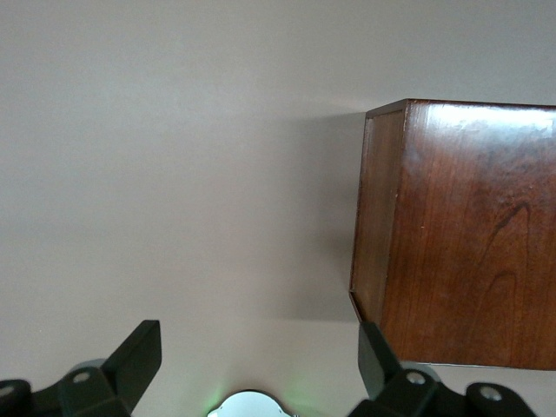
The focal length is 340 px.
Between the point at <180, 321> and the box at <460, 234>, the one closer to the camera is the box at <460, 234>.
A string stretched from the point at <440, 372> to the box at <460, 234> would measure 16.7 in.
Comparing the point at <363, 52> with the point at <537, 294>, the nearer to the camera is the point at <537, 294>.
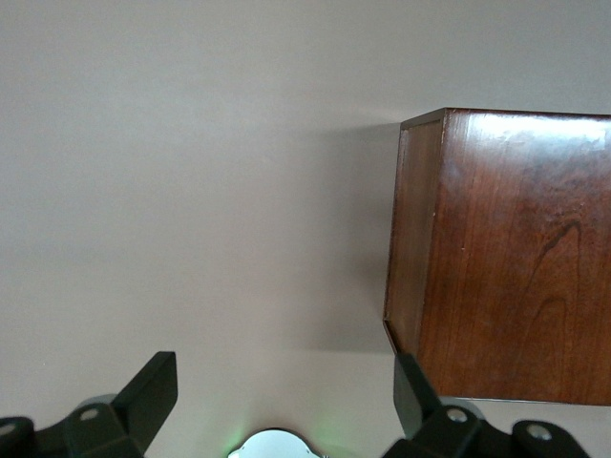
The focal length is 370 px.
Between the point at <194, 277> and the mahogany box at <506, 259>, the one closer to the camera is the mahogany box at <506, 259>.
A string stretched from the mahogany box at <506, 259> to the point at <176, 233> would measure 19.9 in.
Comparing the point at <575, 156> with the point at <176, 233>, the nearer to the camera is the point at <575, 156>.
